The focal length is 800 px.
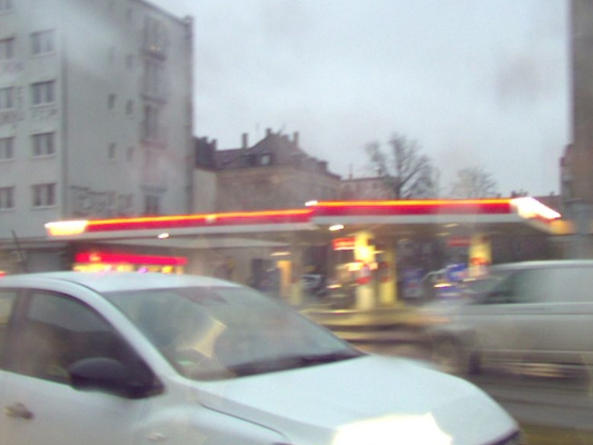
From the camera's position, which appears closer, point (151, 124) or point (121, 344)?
point (121, 344)

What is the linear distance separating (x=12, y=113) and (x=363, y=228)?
2239cm

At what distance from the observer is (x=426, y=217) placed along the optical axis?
31.6 m

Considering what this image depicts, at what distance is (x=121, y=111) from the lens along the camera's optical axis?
4788cm

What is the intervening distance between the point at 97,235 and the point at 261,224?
9.29 meters

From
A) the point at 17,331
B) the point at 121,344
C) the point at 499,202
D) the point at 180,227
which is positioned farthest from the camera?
the point at 180,227

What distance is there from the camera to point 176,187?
53.1 m

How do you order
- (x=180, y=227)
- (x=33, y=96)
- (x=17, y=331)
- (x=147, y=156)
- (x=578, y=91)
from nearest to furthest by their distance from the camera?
(x=17, y=331), (x=180, y=227), (x=578, y=91), (x=33, y=96), (x=147, y=156)

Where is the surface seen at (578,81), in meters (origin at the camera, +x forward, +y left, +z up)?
(40.52, -13.77, 6.70)

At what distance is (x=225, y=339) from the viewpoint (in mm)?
4840

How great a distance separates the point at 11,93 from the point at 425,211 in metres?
25.9

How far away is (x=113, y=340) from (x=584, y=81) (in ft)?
129

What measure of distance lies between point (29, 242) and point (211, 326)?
137 feet

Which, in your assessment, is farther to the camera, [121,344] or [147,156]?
[147,156]

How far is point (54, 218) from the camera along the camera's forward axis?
4335 cm

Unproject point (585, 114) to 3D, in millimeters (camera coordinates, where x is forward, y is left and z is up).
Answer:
(40309, -14048, 5056)

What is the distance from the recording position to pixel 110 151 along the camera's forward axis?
46.9 meters

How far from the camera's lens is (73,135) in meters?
43.9

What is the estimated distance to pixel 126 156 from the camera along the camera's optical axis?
48.1 m

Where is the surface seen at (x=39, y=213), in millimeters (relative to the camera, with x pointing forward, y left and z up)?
(43808, 14218, 470)

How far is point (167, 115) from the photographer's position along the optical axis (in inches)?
2062

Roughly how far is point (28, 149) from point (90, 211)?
4761mm

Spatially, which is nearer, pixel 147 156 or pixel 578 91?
pixel 578 91
